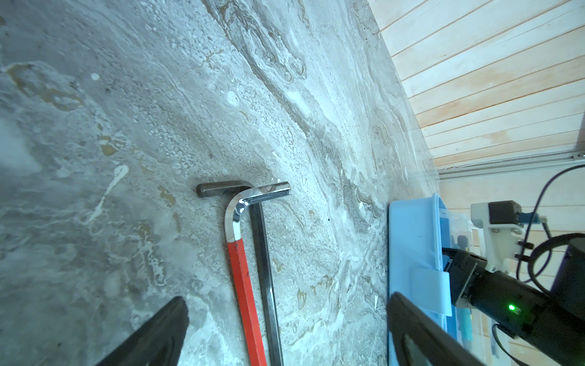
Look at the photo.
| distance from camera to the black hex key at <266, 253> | 155 millimeters. |
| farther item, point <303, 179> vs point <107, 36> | Point <303, 179>. |
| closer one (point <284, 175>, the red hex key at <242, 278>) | The red hex key at <242, 278>. |
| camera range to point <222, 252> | 138 millimeters. |
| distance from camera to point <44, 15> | 90 millimeters. |
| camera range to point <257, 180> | 164 millimeters. |
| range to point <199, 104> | 136 millimeters. |
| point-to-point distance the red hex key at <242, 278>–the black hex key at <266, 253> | 25 millimeters. |
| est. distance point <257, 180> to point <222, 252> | 57 millimeters. |
